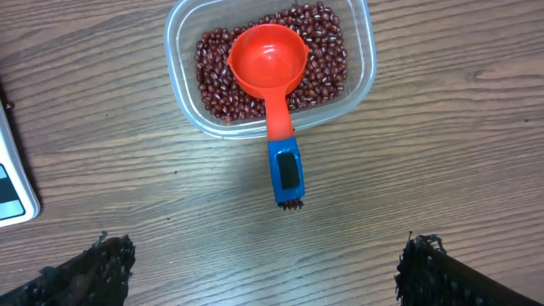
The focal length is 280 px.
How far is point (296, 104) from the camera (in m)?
0.25
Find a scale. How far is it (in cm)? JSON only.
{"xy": [19, 205], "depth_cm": 26.8}
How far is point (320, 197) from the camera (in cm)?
29.9
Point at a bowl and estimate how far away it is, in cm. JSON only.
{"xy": [197, 16], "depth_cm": 21.9}
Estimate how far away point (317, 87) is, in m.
0.25
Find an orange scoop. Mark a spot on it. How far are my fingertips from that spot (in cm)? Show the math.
Where the fingertips would meet: pixel (269, 252), depth: about 9.5 cm
Orange scoop: pixel (269, 51), depth: about 24.7 cm
Ahead = object depth - fingertip depth = 24.7 - 9.5 = 15.2 cm
Right of the fingertips: about 0.0 cm
Down from the fingertips: about -12.5 cm
Distance = sqrt(ahead^2 + right^2 + down^2) = sqrt(15.2^2 + 0.0^2 + (-12.5)^2) = 19.7 cm
